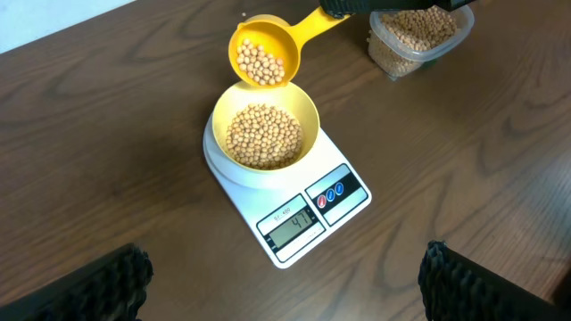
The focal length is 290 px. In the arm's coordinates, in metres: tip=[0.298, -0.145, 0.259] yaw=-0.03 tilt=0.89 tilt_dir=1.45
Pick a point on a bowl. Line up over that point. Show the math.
Bowl: at (288, 97)
Going straight down, the gripper lands at: (262, 283)
Gap right in the picture ~ 0.022 m
Gap up in the picture ~ 0.210 m
Picture right, in the arm's axes = (cos(yaw), sin(yaw)) = (cos(-0.03), sin(-0.03)) = (1.000, -0.030)
Picture up, in the arm's axes = (-sin(yaw), cos(yaw)) = (0.030, 1.000)
Move = gap right * picture right + gap up * picture up = 0.022 * (1.000, -0.030) + 0.210 * (0.030, 1.000) = (0.028, 0.209) m
Target = tip + move = (0.298, -0.145) + (0.028, 0.209) = (0.326, 0.064) m
Length of the move = sqrt(0.028**2 + 0.209**2) = 0.211 m
Lined up already (within 0.02 m)? 0.211 >= 0.02, so no
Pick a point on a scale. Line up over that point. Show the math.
Scale: at (296, 203)
Going straight down, the gripper lands at: (262, 283)
Gap right in the picture ~ 0.037 m
Gap up in the picture ~ 0.090 m
Picture right, in the arm's axes = (cos(yaw), sin(yaw)) = (cos(-0.03), sin(-0.03)) = (1.000, -0.030)
Picture up, in the arm's axes = (-sin(yaw), cos(yaw)) = (0.030, 1.000)
Move = gap right * picture right + gap up * picture up = 0.037 * (1.000, -0.030) + 0.090 * (0.030, 1.000) = (0.040, 0.089) m
Target = tip + move = (0.298, -0.145) + (0.040, 0.089) = (0.338, -0.056) m
Length of the move = sqrt(0.040**2 + 0.089**2) = 0.098 m
Lined up already (within 0.02 m)? 0.098 >= 0.02, so no
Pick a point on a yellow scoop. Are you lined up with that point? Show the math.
Yellow scoop: at (266, 29)
Going straight down, the gripper lands at: (262, 283)
Gap right in the picture ~ -0.010 m
Gap up in the picture ~ 0.201 m
Picture right, in the arm's axes = (cos(yaw), sin(yaw)) = (cos(-0.03), sin(-0.03)) = (1.000, -0.030)
Picture up, in the arm's axes = (-sin(yaw), cos(yaw)) = (0.030, 1.000)
Move = gap right * picture right + gap up * picture up = -0.010 * (1.000, -0.030) + 0.201 * (0.030, 1.000) = (-0.004, 0.201) m
Target = tip + move = (0.298, -0.145) + (-0.004, 0.201) = (0.294, 0.056) m
Length of the move = sqrt((-0.004)**2 + 0.201**2) = 0.201 m
Lined up (within 0.02 m)? 0.201 >= 0.02, so no
